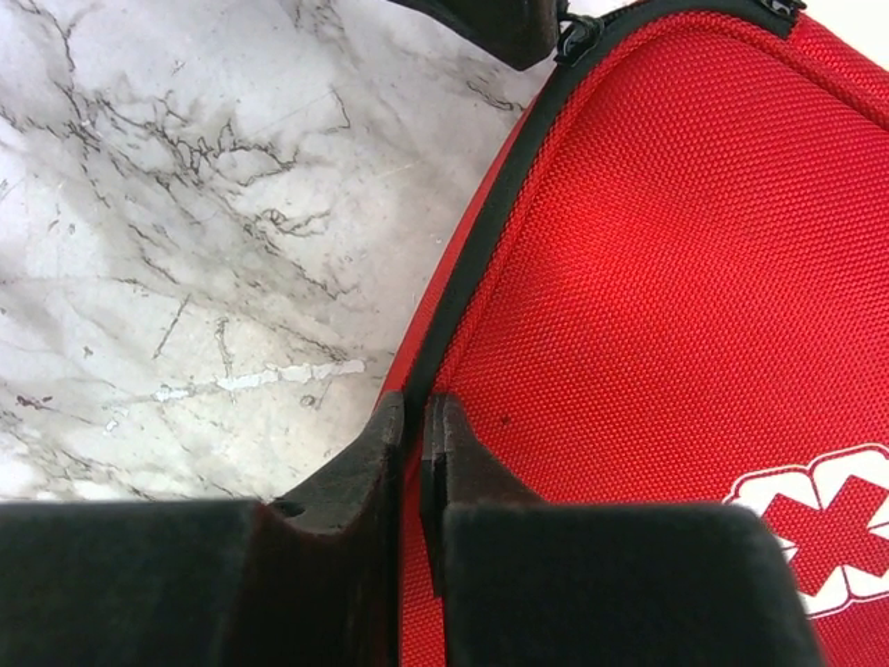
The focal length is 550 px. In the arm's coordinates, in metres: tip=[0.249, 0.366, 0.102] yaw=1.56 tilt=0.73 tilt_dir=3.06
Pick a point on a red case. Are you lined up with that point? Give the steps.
Red case: pixel (653, 316)
Spot straight below the gripper: (414, 346)
Error right in the picture ~ 0.063 m
Error up in the picture ~ 0.024 m
Picture right, in the arm's axes = (cos(yaw), sin(yaw)) = (cos(1.56), sin(1.56)) = (0.011, 1.000)
Picture up, in the arm's axes = (-sin(yaw), cos(yaw)) = (-1.000, 0.011)
Move = error right * picture right + error up * picture up = 0.063 * (0.011, 1.000) + 0.024 * (-1.000, 0.011) = (-0.023, 0.063) m
Target = tip + move = (0.249, 0.366) + (-0.023, 0.063) = (0.226, 0.429) m
Distance to move = sqrt((-0.023)**2 + 0.063**2) = 0.067 m
Lined up (within 0.02 m)? 0.067 >= 0.02, so no
